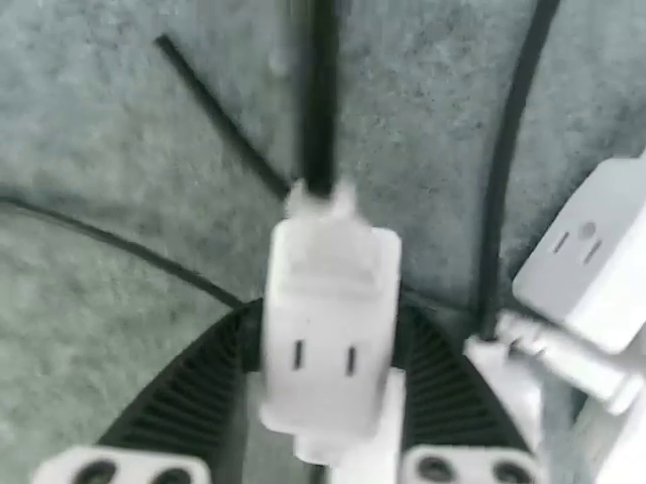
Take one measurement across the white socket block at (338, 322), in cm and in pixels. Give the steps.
True size ≈ 3.2 cm
Edge pixels: (264, 314), (393, 328)
Apparent size = √((393 − 264)² + (328 − 314)²) = 130 px
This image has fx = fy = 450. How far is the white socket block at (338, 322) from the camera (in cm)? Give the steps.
Distance from the camera = focal length × true size / apparent size = 450 × 3.2 / 130 = 11.1 cm
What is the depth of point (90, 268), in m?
0.139
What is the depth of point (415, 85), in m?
0.131
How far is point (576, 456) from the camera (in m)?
0.155
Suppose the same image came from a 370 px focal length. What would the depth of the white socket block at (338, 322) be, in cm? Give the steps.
Distance from the camera = focal length × true size / apparent size = 370 × 3.2 / 130 = 9.1 cm
